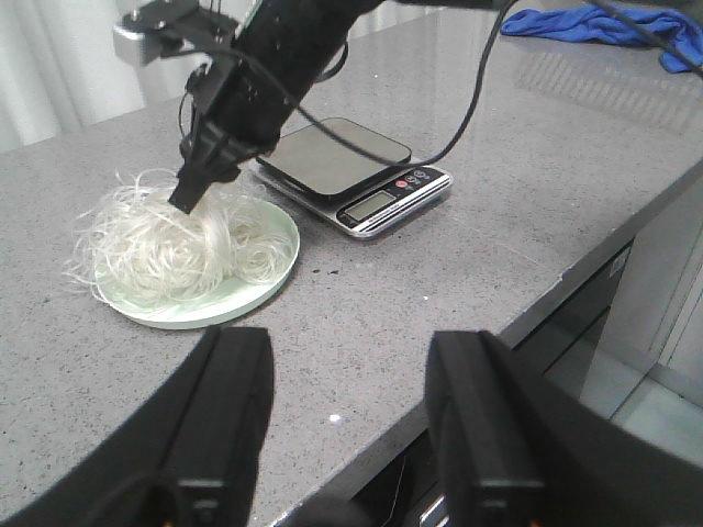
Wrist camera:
(1) What depth would a depth sensor at the camera report for the spot at [257, 345] (meters)? Reply in plain English.
Solution: Relative to the camera, the spot at [257, 345] sits at a depth of 0.104 m.
(2) What depth would a depth sensor at the camera report for the spot at [364, 194] (meters)? Reply in plain English.
Solution: Relative to the camera, the spot at [364, 194] sits at a depth of 0.556 m.
(3) What depth would a depth sensor at the camera report for the spot at [93, 44] (meters)? Reply in plain English.
Solution: Relative to the camera, the spot at [93, 44] sits at a depth of 0.743 m.
(4) What depth would a depth sensor at the camera report for the spot at [656, 332] (meters)? Reply in plain English.
Solution: Relative to the camera, the spot at [656, 332] sits at a depth of 1.242 m.
(5) What depth would a depth sensor at the camera report for the spot at [311, 179] (meters)? Reply in plain English.
Solution: Relative to the camera, the spot at [311, 179] sits at a depth of 0.557 m.
(6) What depth would a depth sensor at the camera report for the spot at [435, 222] (meters)? Reply in plain English.
Solution: Relative to the camera, the spot at [435, 222] sits at a depth of 0.552 m.
